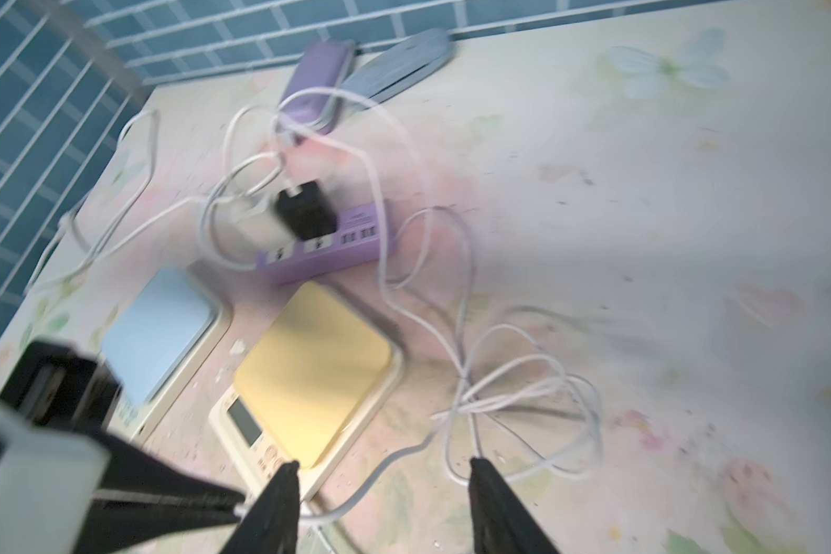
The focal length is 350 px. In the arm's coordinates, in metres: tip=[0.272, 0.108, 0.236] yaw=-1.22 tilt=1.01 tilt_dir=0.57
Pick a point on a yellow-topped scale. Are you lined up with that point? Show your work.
Yellow-topped scale: at (314, 367)
Going straight down, the gripper lands at: (471, 482)
Offset right in the image ≈ -0.129 m
Offset up in the image ≈ 0.087 m
Image right, in the arm's axes = (cos(yaw), sin(yaw)) = (cos(-1.22), sin(-1.22)) = (0.344, -0.939)
Image up, in the arm's axes = (-sin(yaw), cos(yaw)) = (0.939, 0.344)
Move = offset right * image right + offset up * image up = -0.129 * (0.344, -0.939) + 0.087 * (0.939, 0.344) = (0.037, 0.151) m
New position = tip + move = (0.272, 0.108) + (0.037, 0.151) = (0.309, 0.259) m
Distance to move = sqrt(0.037^2 + 0.151^2) = 0.155 m
Lined up (within 0.02 m)? 0.155 >= 0.02, so no
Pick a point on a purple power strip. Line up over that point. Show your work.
Purple power strip: at (330, 252)
Going straight down, the gripper lands at: (471, 482)
Offset right in the image ≈ -0.123 m
Offset up in the image ≈ 0.206 m
Image right, in the arm's axes = (cos(yaw), sin(yaw)) = (cos(-1.22), sin(-1.22)) = (0.344, -0.939)
Image up, in the arm's axes = (-sin(yaw), cos(yaw)) = (0.939, 0.344)
Move = offset right * image right + offset up * image up = -0.123 * (0.344, -0.939) + 0.206 * (0.939, 0.344) = (0.151, 0.186) m
New position = tip + move = (0.272, 0.108) + (0.151, 0.186) = (0.423, 0.294) m
Distance to move = sqrt(0.151^2 + 0.186^2) = 0.240 m
Lined up already (within 0.02 m)? 0.240 >= 0.02, so no
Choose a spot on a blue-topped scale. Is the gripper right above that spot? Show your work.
Blue-topped scale: at (161, 339)
Going straight down, the gripper lands at: (471, 482)
Offset right in the image ≈ -0.333 m
Offset up in the image ≈ 0.134 m
Image right, in the arm's axes = (cos(yaw), sin(yaw)) = (cos(-1.22), sin(-1.22)) = (0.344, -0.939)
Image up, in the arm's axes = (-sin(yaw), cos(yaw)) = (0.939, 0.344)
Move = offset right * image right + offset up * image up = -0.333 * (0.344, -0.939) + 0.134 * (0.939, 0.344) = (0.011, 0.359) m
New position = tip + move = (0.272, 0.108) + (0.011, 0.359) = (0.283, 0.467) m
Distance to move = sqrt(0.011^2 + 0.359^2) = 0.359 m
Lined up (within 0.02 m)? 0.359 >= 0.02, so no
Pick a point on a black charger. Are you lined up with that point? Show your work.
Black charger: at (306, 209)
Going straight down, the gripper lands at: (471, 482)
Offset right in the image ≈ -0.132 m
Offset up in the image ≈ 0.231 m
Image right, in the arm's axes = (cos(yaw), sin(yaw)) = (cos(-1.22), sin(-1.22)) = (0.344, -0.939)
Image up, in the arm's axes = (-sin(yaw), cos(yaw)) = (0.939, 0.344)
Move = offset right * image right + offset up * image up = -0.132 * (0.344, -0.939) + 0.231 * (0.939, 0.344) = (0.172, 0.203) m
New position = tip + move = (0.272, 0.108) + (0.172, 0.203) = (0.444, 0.311) m
Distance to move = sqrt(0.172^2 + 0.203^2) = 0.266 m
Lined up (within 0.02 m)? 0.266 >= 0.02, so no
